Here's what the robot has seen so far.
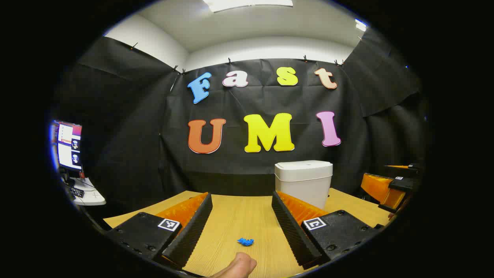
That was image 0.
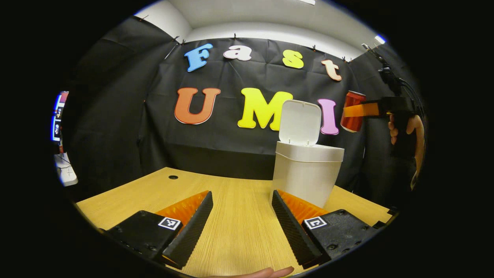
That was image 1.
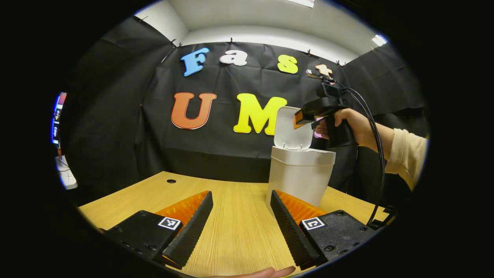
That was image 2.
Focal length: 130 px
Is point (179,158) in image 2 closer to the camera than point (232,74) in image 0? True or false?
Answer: True.
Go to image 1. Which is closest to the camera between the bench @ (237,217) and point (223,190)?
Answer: The bench @ (237,217).
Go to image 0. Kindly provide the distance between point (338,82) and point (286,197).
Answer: 119.9 cm.
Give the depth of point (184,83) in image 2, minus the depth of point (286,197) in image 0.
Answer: 60.4 cm.
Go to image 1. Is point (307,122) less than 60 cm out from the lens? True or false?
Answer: True.
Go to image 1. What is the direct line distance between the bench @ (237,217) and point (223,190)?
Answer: 20.0 cm.
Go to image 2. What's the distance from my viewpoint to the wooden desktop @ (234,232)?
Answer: 25.9 cm.
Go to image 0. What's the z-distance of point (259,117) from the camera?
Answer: 87.3 cm.
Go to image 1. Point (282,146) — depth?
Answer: 37.8 cm.
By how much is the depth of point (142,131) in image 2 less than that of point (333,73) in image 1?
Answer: 14.1 cm.
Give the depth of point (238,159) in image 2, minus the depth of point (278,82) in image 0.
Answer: -19.8 cm.
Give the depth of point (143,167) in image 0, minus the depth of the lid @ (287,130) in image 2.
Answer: 13.7 cm.
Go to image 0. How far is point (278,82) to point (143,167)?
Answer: 126.1 cm.
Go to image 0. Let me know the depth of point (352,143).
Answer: 68.6 cm.
